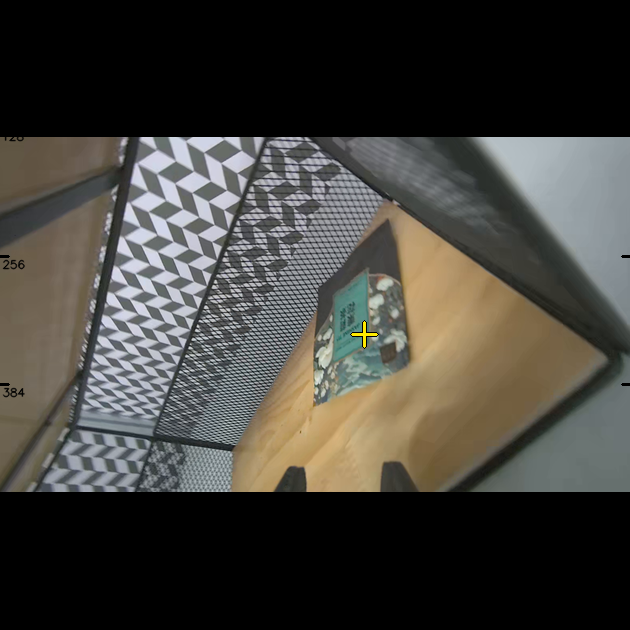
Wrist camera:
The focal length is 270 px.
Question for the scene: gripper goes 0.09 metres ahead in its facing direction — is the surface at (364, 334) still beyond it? No.
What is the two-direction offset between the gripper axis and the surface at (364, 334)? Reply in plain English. 0.023 metres to the right and 0.012 metres up, then it's aligned.
